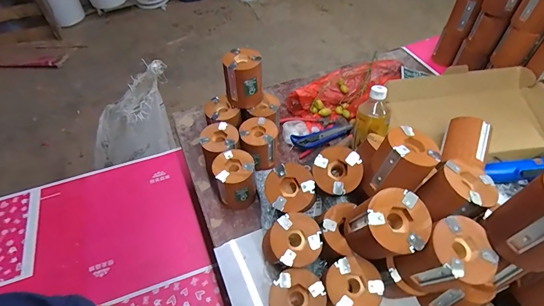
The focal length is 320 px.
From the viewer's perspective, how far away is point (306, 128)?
795 mm

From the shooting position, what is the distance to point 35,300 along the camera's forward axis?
0.880ft

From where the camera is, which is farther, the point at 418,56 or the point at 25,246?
the point at 418,56

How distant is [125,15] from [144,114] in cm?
178.0

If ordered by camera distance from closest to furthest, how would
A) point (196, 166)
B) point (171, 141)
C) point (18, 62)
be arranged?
point (196, 166), point (171, 141), point (18, 62)

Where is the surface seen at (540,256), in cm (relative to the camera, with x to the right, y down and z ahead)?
(29.0, 11.1, 34.7)

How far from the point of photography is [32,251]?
891 millimetres

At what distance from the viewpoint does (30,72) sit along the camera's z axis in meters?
2.187

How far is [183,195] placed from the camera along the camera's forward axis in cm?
94.8

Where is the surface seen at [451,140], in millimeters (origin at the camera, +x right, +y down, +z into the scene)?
(348, -24, 623)

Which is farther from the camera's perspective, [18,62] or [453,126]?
[18,62]

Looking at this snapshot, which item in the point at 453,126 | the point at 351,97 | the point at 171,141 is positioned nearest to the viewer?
the point at 453,126

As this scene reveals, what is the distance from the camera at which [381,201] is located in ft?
1.308

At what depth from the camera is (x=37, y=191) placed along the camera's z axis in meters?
0.958

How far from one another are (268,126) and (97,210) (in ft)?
2.081

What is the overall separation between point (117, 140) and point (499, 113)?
1.259 meters

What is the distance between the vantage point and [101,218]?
0.951m

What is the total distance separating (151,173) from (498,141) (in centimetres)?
92.4

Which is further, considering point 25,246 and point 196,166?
point 25,246

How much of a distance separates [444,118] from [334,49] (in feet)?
5.106

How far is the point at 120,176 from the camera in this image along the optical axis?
1.000 metres

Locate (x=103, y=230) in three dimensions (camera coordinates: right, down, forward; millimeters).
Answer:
(-491, 226, 933)

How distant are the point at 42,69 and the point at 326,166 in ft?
7.901
